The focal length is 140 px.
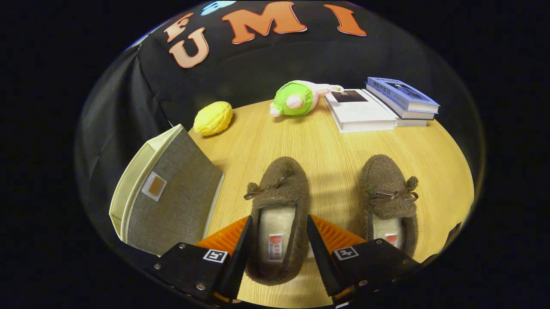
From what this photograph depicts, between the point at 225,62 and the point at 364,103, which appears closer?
the point at 364,103

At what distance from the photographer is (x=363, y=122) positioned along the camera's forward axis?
0.926 ft

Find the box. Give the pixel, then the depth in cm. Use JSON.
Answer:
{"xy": [172, 193], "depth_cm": 17.3}

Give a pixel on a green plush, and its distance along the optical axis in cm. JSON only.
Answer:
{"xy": [296, 99], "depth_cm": 32.8}

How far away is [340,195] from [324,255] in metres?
0.158

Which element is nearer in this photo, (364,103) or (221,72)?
(364,103)

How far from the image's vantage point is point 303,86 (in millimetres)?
338

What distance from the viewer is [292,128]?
1.285 ft

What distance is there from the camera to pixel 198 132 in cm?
45.1

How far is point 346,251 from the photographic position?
0.061 metres

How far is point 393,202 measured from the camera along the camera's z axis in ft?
0.351

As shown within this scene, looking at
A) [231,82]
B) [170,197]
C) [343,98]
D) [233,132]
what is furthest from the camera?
[231,82]

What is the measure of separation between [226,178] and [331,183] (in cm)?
23.9

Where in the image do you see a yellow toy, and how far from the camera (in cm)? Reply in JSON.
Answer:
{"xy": [213, 118], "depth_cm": 44.1}

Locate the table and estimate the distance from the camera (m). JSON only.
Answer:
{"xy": [335, 146], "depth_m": 0.293}

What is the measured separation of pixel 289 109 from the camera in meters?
0.366

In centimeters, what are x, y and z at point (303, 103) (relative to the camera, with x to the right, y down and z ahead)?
(6.5, -17.3, 34.0)

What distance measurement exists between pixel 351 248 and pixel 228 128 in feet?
1.861

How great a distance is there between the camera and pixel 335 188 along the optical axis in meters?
0.222

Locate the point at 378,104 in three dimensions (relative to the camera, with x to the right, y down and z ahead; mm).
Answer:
(299, -191, 314)

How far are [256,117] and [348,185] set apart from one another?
0.433 meters
